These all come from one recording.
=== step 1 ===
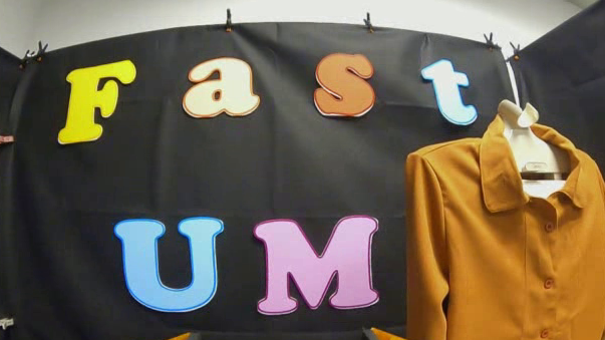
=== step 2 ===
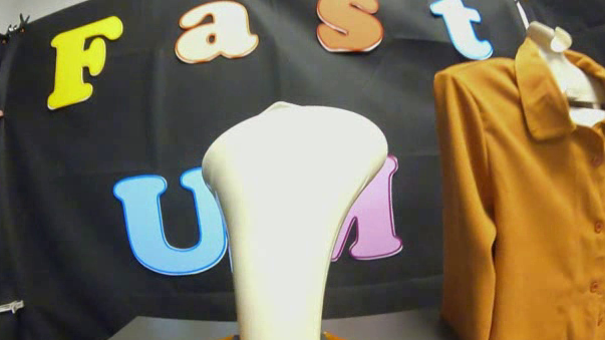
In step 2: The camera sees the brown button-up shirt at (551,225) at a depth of 30.5 centimetres.
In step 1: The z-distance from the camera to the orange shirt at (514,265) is 37.4 centimetres.
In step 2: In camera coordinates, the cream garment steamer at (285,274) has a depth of 11.5 centimetres.
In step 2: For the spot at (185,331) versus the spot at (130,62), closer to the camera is the spot at (185,331).
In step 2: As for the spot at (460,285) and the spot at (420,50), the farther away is the spot at (420,50).
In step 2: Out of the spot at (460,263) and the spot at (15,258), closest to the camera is the spot at (460,263).
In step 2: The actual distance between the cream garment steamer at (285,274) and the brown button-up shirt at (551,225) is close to 36.0 centimetres.
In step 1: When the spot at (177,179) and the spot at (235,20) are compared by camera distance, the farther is the spot at (235,20).
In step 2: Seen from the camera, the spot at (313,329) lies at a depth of 11.0 centimetres.
